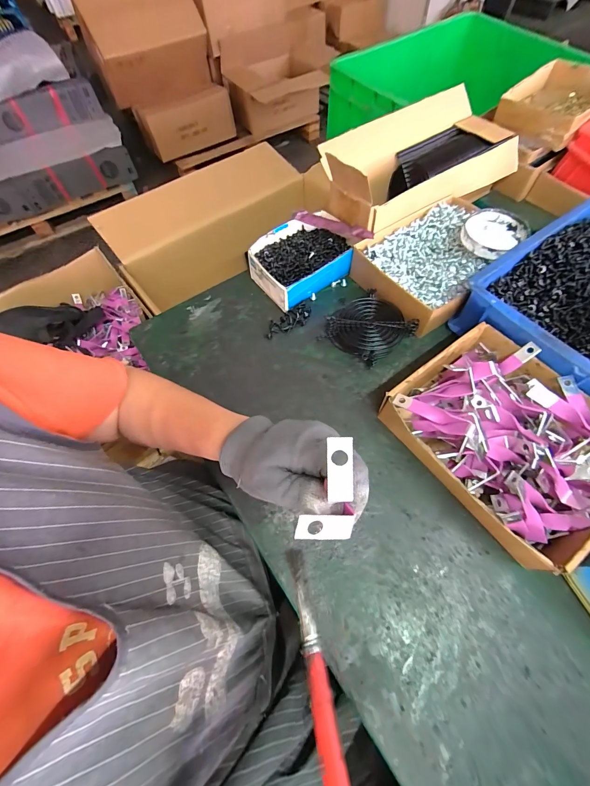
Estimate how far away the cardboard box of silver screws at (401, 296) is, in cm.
46.9
